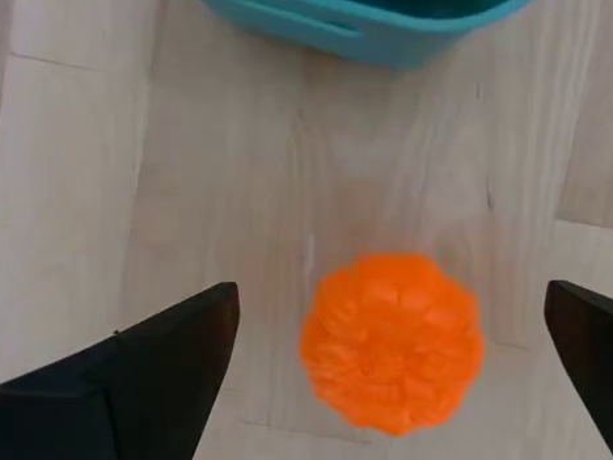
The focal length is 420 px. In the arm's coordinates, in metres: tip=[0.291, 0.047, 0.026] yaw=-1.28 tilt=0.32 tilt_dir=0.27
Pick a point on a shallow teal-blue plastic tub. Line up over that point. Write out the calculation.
Shallow teal-blue plastic tub: pixel (384, 26)
Spot straight below the gripper: (390, 297)
Offset right in the image ≈ -0.004 m
Offset up in the image ≈ 0.061 m
Image right, in the arm's axes = (cos(yaw), sin(yaw)) = (cos(-1.28), sin(-1.28)) = (0.287, -0.958)
Image up, in the arm's axes = (-sin(yaw), cos(yaw)) = (0.958, 0.287)
Move = offset right × image right + offset up × image up = -0.004 × (0.287, -0.958) + 0.061 × (0.958, 0.287) = (0.057, 0.021) m
New position = tip + move = (0.291, 0.047) + (0.057, 0.021) = (0.348, 0.068) m
Length of the move = √(0.057² + 0.021²) = 0.061 m
Already lined up (within 0.02 m)? 0.061 ≥ 0.02, so no
